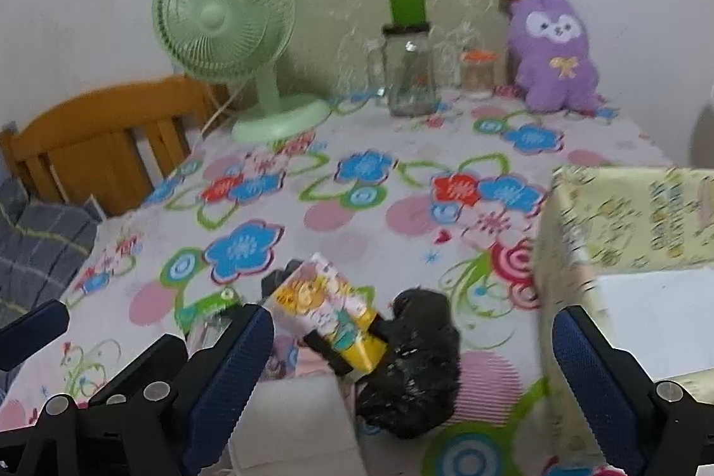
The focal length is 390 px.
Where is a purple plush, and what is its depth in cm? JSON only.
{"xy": [547, 37], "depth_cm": 54.6}
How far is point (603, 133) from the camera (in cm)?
49.8
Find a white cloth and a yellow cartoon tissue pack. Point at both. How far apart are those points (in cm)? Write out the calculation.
White cloth: pixel (296, 475), depth: about 15.4 cm
Yellow cartoon tissue pack: pixel (314, 306), depth: about 21.6 cm
Difference in the image plane: about 7.6 cm
Depth difference = 21.6 - 15.4 = 6.2 cm
Total distance = sqrt(difference in the image plane^2 + depth difference^2) = sqrt(7.6^2 + 6.2^2) = 9.8 cm
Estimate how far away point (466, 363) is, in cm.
23.9
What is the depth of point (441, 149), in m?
0.494
